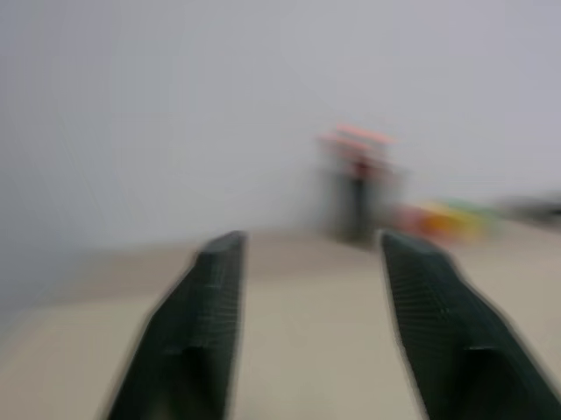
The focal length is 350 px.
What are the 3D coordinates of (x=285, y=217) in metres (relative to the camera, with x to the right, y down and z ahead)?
(0.010, 0.015, 0.801)

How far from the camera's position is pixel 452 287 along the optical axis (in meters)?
0.069

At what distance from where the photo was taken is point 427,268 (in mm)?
74

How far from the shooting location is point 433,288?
6.9cm

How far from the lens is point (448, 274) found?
7.2cm

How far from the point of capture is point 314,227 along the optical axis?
0.806 meters

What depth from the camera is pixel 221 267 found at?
7.4cm

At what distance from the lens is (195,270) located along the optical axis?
0.073 metres

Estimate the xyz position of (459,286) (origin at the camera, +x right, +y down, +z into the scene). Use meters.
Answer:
(0.036, 0.015, 0.069)

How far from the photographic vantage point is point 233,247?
0.083 m

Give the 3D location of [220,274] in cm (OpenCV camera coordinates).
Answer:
(-1.2, 1.3, 7.2)

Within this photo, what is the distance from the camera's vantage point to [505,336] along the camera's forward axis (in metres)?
0.063
